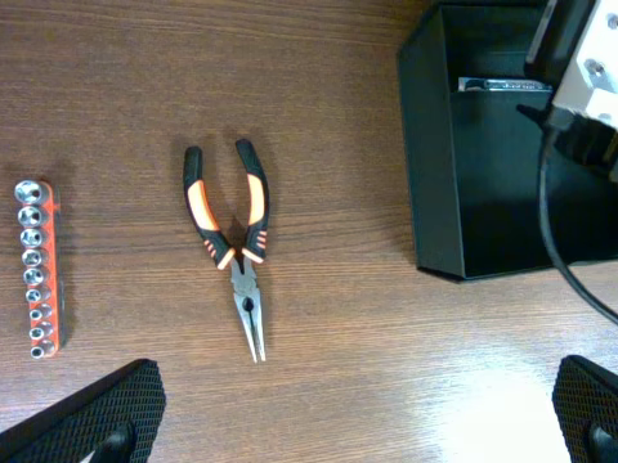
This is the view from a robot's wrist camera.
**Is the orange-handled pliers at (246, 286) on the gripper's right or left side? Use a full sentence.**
To center on the orange-handled pliers at (246, 286), the arm must translate left.

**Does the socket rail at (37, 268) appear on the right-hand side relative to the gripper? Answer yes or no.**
no

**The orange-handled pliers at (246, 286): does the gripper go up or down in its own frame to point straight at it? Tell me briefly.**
The gripper should go down.

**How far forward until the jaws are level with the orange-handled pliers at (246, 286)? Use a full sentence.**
Along the gripper's pointing direction, the orange-handled pliers at (246, 286) lies ahead of the fingertips by 18.6 cm.

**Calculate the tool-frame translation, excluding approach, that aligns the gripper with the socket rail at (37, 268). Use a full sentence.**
The gripper should go 21.5 cm to the left and 7.1 cm down.

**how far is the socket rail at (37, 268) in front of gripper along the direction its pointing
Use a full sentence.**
Along where the gripper points, the separation between its tips and the socket rail at (37, 268) is 16.6 cm.

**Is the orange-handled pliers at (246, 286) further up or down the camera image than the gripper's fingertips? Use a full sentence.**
In the camera image, the orange-handled pliers at (246, 286) appears further up.

